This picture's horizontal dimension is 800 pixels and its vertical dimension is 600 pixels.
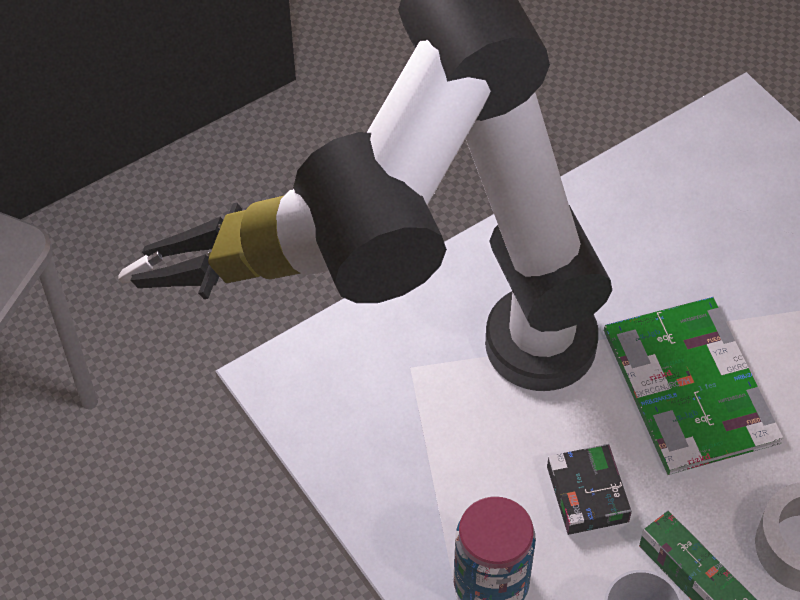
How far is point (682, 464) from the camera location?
1.823 m

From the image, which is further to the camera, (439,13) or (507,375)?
(507,375)

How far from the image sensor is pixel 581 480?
70.67 inches

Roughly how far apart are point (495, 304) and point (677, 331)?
217 millimetres

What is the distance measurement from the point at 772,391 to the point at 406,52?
1.519 meters

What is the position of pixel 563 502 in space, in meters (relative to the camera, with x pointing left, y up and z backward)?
(-0.179, -0.221, -1.780)

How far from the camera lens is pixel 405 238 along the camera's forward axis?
1343mm

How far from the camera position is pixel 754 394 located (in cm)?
187.3

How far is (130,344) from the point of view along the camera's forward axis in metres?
2.842

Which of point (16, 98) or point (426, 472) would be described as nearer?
point (426, 472)

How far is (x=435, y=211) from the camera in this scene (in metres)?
3.001

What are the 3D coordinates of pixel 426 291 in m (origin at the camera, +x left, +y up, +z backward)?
(-0.032, 0.010, -1.973)

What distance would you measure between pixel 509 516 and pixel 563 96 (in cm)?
162.9

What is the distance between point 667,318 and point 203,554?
1.009 metres

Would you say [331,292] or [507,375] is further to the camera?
[331,292]

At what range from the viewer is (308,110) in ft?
10.301

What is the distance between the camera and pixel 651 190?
205.7cm

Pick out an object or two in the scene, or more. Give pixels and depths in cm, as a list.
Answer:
- plug (139, 267): 152.2 cm
- book (692, 385): 188.0 cm
